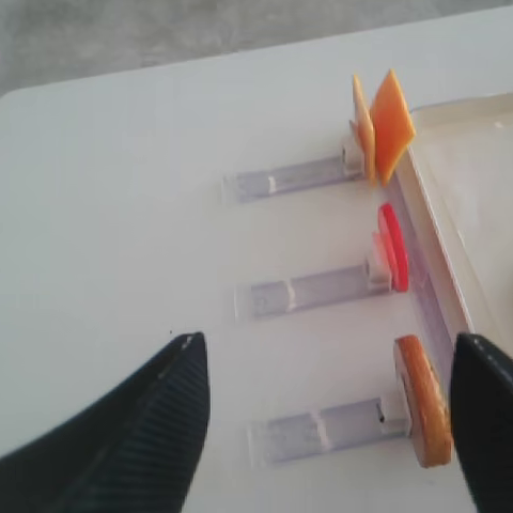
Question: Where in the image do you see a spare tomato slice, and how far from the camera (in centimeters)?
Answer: x=393, y=246, 42.5 cm

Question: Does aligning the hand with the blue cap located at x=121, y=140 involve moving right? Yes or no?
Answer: I can't spot any blue cap.

